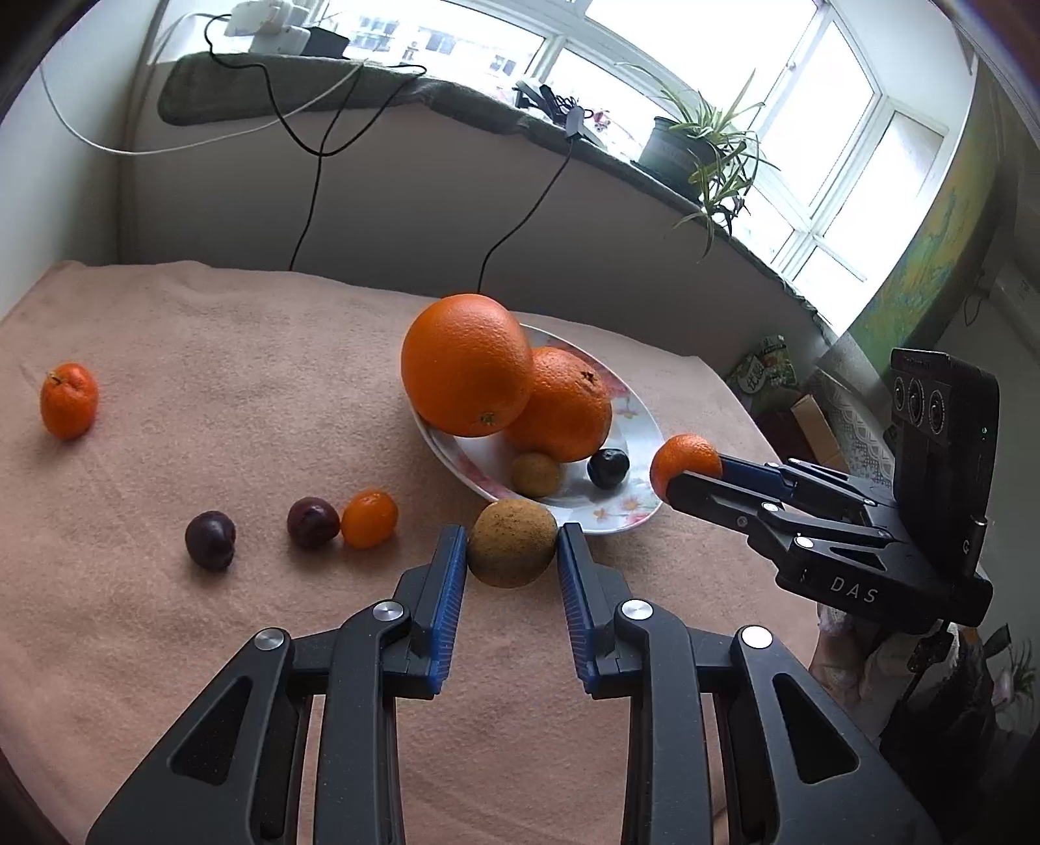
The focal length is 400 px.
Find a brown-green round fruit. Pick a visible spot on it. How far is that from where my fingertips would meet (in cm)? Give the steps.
Where the fingertips would meet: at (511, 536), depth ≈ 13.1 cm
Brown-green round fruit: at (511, 550), depth ≈ 11.2 cm
Forward = object depth - fingertip depth = 11.2 - 13.1 = -1.9 cm
Right of the fingertips ≈ 0.0 cm
Down from the fingertips ≈ -0.1 cm
Distance = sqrt(forward^2 + right^2 + down^2) = sqrt((-1.9)^2 + 0.0^2 + (-0.1)^2) = 1.9 cm
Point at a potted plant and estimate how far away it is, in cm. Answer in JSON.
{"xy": [709, 160], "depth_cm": 42.6}
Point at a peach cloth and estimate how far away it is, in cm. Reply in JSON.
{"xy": [251, 394], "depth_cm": 19.3}
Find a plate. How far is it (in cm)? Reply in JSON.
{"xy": [623, 503], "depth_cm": 22.9}
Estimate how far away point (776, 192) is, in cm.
128.4
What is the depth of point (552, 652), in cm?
16.7
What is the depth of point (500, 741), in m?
0.13
